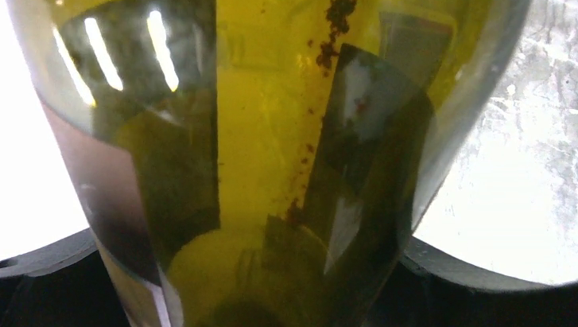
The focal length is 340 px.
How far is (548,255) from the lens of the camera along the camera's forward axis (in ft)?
0.897

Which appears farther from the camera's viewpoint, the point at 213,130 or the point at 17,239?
the point at 17,239

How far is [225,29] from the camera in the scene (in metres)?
0.035

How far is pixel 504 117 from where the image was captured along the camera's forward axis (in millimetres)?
291

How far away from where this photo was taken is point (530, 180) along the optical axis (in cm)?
27.9

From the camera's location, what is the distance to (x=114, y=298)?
8.8cm

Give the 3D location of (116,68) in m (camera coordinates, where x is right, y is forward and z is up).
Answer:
(-0.019, 0.037, 0.011)

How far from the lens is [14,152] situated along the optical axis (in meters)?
0.498

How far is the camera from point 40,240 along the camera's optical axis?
0.562m

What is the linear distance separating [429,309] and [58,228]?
0.664 m

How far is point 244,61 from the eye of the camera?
36 millimetres

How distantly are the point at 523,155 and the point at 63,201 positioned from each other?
63.6 cm

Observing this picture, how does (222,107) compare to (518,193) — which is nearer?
(222,107)

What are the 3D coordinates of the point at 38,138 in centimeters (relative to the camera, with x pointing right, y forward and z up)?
(-39.0, 50.8, 3.9)

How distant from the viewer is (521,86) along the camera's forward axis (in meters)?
0.277

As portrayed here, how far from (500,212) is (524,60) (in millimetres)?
124

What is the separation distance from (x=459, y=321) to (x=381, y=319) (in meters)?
0.040

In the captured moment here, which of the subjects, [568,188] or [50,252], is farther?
[568,188]

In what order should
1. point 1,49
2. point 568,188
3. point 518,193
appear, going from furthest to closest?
point 1,49 → point 518,193 → point 568,188

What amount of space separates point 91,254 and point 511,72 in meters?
0.318

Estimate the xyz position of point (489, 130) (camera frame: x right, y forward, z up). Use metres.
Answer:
(0.171, 0.303, 0.029)

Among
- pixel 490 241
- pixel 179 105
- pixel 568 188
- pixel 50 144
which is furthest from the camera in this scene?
pixel 50 144
